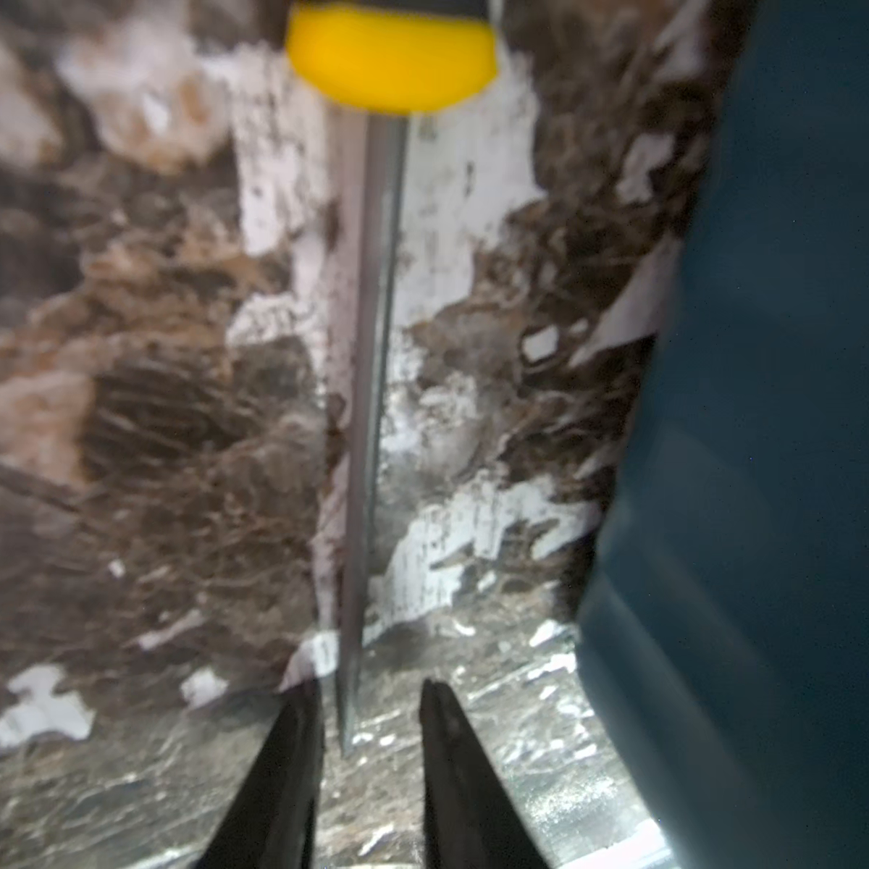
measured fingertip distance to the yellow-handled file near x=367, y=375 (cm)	7
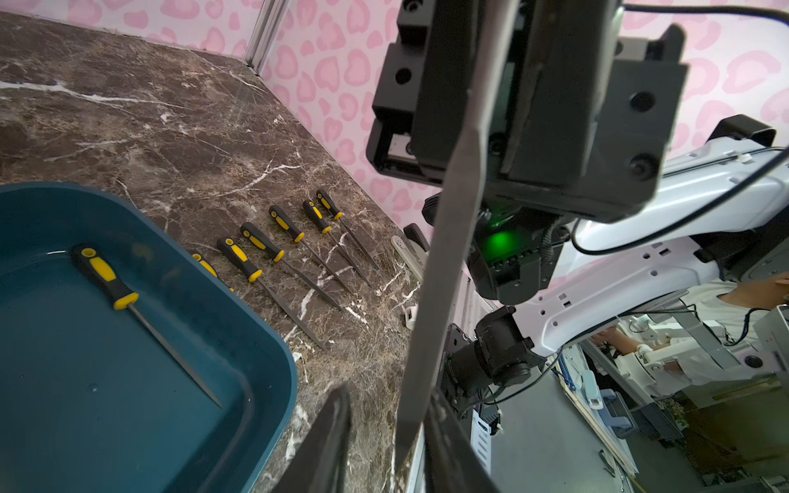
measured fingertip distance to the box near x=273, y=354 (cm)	19
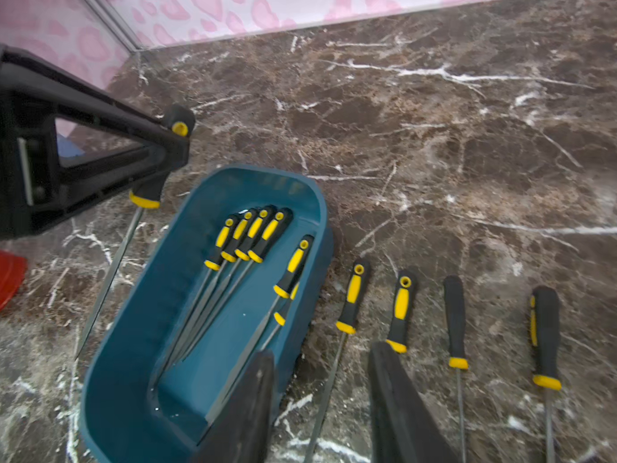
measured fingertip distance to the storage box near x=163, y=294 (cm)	26
